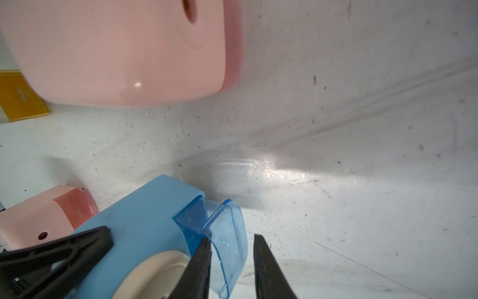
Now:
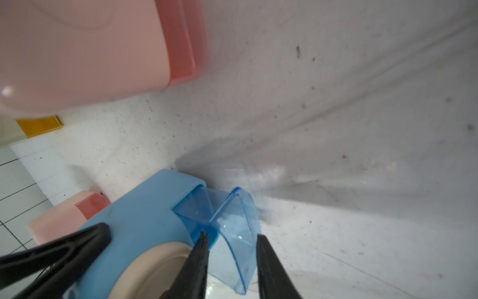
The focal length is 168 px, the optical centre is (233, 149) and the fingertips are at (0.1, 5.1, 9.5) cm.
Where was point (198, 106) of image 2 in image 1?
[220, 111]
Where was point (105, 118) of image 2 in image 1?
[111, 111]
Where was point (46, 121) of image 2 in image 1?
[28, 106]
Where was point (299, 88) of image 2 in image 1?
[312, 107]
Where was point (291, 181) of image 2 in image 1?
[295, 180]
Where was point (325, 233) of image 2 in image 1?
[317, 225]
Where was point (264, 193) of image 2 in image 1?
[269, 190]
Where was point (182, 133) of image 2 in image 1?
[198, 133]
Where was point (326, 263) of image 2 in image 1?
[314, 251]
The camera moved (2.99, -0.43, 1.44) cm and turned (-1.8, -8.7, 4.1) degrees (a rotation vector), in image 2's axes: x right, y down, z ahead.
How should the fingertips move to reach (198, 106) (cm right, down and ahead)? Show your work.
Match in image 1: (220, 111)
Lens distortion: small
With the camera's turn undone = (220, 111) rotated by (1.8, 8.7, -4.1) degrees = (243, 106)
Disparity in x = 243 - 198 = 45 px
Pixels from centre = 243 - 233 = 10 px
Depth = (focal length × move right - pixels from centre × move ahead) / disparity = (168 × 2.99 - 10 × 1.44) / 45 = (502.32 - 14.4) / 45 = 487.92 / 45 = 10.8 cm
Right of the camera ≈ -2.2 cm
Down from the camera ≈ -2.6 cm
From the fingertips = (right, down, depth) - fingertips = (-2.2, -2.6, 10.8) - (0.1, 5.1, 9.5) = (-2.3, -7.7, 1.3) cm
Is that point where the fingertips would close? no
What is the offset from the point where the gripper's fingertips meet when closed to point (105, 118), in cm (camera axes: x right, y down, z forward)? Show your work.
Match in image 1: (111, 111)
Lens distortion: small
With the camera's turn undone = (111, 111) rotated by (1.8, 8.7, -4.1) degrees = (143, 116)
Disparity in x = 143 - 105 = 38 px
Pixels from centre = 143 - 233 = -90 px
Depth = (focal length × move right - pixels from centre × move ahead) / disparity = (168 × 2.99 - (-90) × 1.44) / 38 = (502.32 - (-129.6)) / 38 = 631.92 / 38 = 16.6 cm
Right of the camera ≈ -12.6 cm
Down from the camera ≈ -2.8 cm
From the fingertips = (right, down, depth) - fingertips = (-12.6, -2.8, 16.6) - (0.1, 5.1, 9.5) = (-12.7, -7.9, 7.1) cm
Is that point where the fingertips would close? no
